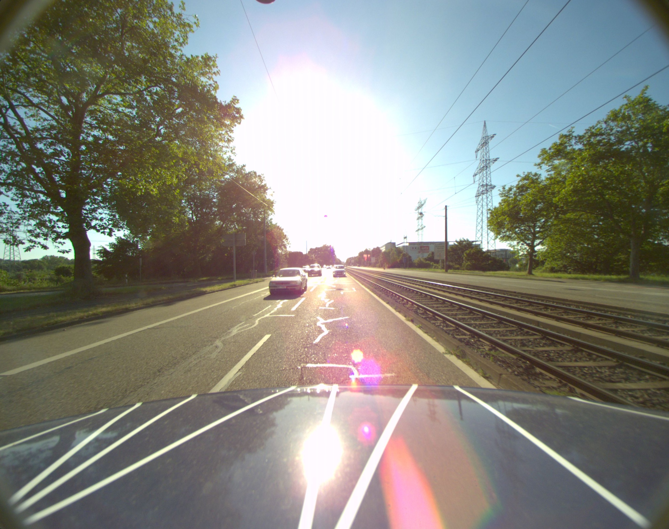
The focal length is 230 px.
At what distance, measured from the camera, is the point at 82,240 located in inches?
454

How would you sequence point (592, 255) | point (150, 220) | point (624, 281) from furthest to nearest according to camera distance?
point (592, 255), point (624, 281), point (150, 220)

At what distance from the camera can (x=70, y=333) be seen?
636 centimetres

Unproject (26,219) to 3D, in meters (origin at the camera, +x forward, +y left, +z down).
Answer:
(12.18, 16.02, -2.44)

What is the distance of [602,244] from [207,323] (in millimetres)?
45226

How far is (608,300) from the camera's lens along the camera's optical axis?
9.89 m

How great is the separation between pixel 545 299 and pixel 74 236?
20495 millimetres

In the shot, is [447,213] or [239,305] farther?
[447,213]

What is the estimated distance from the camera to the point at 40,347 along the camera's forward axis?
5251mm

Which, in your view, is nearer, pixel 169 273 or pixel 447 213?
pixel 169 273

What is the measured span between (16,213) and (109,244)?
31803 millimetres

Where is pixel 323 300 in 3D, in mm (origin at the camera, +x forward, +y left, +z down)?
(10931, 567, 1558)

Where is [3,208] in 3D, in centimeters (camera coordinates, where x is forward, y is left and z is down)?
(1240, 1753, -310)

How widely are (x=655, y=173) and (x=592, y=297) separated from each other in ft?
47.0

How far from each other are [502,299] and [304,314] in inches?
356

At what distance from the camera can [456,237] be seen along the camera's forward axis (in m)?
64.4

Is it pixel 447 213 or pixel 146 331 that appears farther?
pixel 447 213

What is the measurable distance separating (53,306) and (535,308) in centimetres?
1981

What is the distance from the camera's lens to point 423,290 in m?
13.7

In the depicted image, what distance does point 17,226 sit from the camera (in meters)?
13.5

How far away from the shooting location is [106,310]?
8.89 metres

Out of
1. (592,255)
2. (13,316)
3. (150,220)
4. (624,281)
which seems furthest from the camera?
(592,255)

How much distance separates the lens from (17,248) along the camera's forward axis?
12905 millimetres
